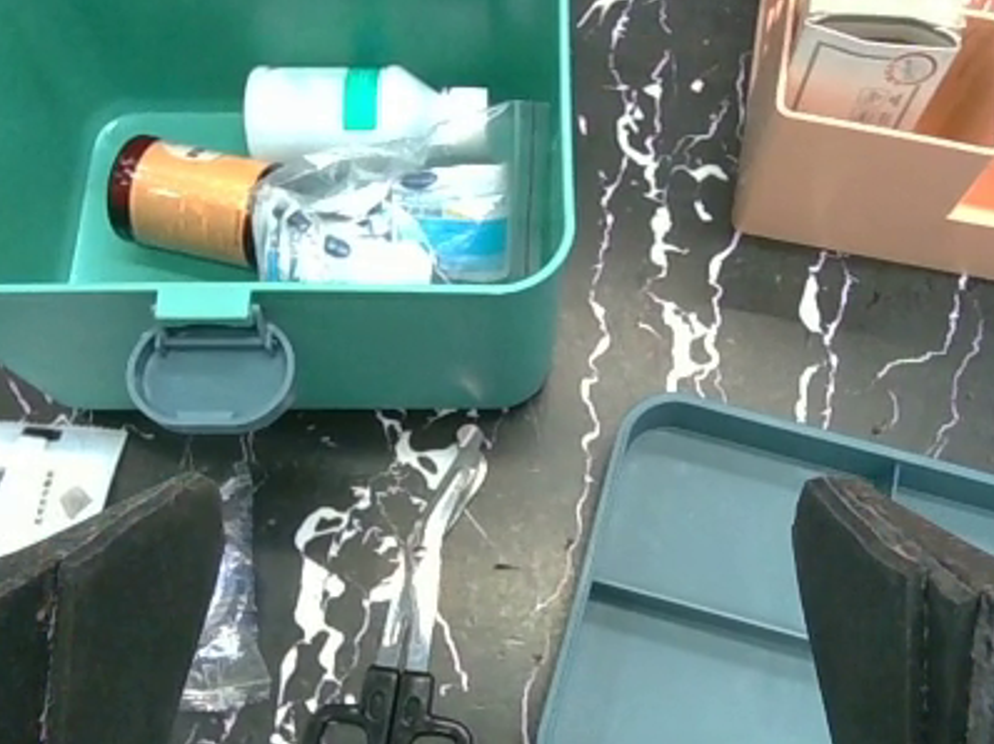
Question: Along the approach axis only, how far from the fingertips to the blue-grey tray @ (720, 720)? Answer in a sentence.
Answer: The forward distance from the fingertips along the gripper's axis to the blue-grey tray is 5.3 cm.

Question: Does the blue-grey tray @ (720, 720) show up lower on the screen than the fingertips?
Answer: Yes.

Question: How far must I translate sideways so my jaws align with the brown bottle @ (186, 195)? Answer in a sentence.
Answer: Relative to the jaws, the side-to-side position of the brown bottle @ (186, 195) is 13.3 cm to the left.

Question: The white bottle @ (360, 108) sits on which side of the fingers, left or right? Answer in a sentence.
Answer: The white bottle @ (360, 108) is positioned to the gripper's left.

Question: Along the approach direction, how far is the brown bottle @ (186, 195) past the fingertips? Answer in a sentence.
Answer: The gripper's remaining advance to be level with the brown bottle @ (186, 195) is 21.9 cm.

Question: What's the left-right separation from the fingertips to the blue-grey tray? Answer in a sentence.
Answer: The side offset from the fingertips to the blue-grey tray works out to 6.9 cm to the right.

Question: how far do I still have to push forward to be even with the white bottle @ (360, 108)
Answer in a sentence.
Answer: The remaining forward travel before the fingers are even with the white bottle @ (360, 108) is 26.1 cm.

